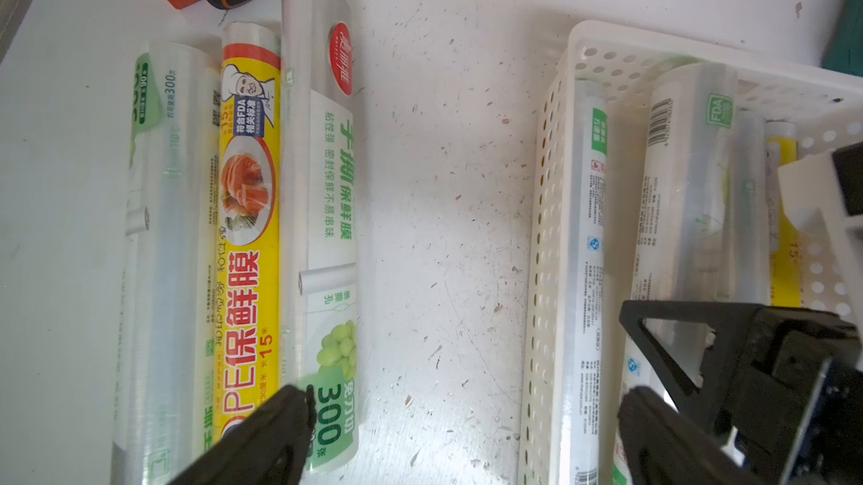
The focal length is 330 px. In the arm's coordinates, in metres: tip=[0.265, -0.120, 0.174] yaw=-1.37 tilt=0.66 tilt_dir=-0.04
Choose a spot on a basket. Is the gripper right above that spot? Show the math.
Basket: at (835, 109)
Spot straight below the gripper: (428, 323)
Error right in the picture: about 0.325 m
Error up in the picture: about 0.158 m
Picture right, in the arm's axes = (cos(yaw), sin(yaw)) = (cos(-1.37), sin(-1.37)) = (0.199, -0.980)
Picture up, in the arm's axes = (-sin(yaw), cos(yaw)) = (0.980, 0.199)
Move = error right * picture right + error up * picture up = 0.325 * (0.199, -0.980) + 0.158 * (0.980, 0.199) = (0.220, -0.287) m
New position = tip + move = (0.265, -0.120) + (0.220, -0.287) = (0.485, -0.407) m
Length of the move = sqrt(0.220^2 + (-0.287)^2) = 0.362 m
Lined up (within 0.02 m)? 0.362 >= 0.02, so no
